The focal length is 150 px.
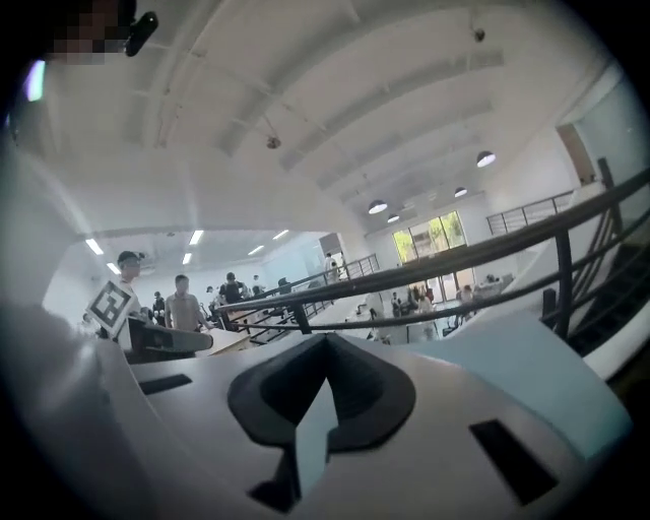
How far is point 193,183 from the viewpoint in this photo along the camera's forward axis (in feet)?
5.908

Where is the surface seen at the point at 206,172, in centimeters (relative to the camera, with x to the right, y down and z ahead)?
(-202.0, -146.1, 199.0)

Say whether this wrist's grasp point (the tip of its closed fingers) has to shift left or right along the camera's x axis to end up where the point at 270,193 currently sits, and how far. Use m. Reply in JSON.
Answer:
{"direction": "left", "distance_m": 1.247}

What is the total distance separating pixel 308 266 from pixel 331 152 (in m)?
4.228

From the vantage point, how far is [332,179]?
14.872 ft

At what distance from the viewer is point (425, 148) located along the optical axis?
355.8 centimetres

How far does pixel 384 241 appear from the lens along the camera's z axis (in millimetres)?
7187

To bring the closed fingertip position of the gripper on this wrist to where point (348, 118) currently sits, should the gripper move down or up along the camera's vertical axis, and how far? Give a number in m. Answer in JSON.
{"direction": "up", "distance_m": 2.926}

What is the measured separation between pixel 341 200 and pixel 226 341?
5912 millimetres

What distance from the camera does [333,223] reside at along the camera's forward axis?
5.301 m

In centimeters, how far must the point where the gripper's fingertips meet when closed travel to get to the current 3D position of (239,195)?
313.4

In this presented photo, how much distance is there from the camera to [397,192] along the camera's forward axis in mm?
5888

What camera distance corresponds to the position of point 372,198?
19.963 feet

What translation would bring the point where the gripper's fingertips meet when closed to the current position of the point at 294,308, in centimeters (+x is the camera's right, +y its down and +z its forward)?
(-21.2, 27.9, 88.4)

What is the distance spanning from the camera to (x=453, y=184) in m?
4.920

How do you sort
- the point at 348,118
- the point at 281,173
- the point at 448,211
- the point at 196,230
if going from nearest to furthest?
the point at 196,230, the point at 348,118, the point at 281,173, the point at 448,211

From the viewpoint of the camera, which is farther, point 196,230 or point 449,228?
point 449,228

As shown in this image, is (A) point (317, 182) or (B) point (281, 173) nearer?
(B) point (281, 173)

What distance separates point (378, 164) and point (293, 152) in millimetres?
2586

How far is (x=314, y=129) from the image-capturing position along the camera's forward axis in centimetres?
263.8

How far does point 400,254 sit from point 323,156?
5565mm

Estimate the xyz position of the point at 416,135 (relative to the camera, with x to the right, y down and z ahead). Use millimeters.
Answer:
(2408, -3295, 3089)

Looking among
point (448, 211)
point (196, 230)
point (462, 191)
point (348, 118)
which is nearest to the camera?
point (196, 230)

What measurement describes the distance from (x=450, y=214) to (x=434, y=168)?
2417mm

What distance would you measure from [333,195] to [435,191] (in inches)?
170.98

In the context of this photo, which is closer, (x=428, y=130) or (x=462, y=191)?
(x=428, y=130)

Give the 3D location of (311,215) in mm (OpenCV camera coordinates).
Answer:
(-441, -1234, 4294)
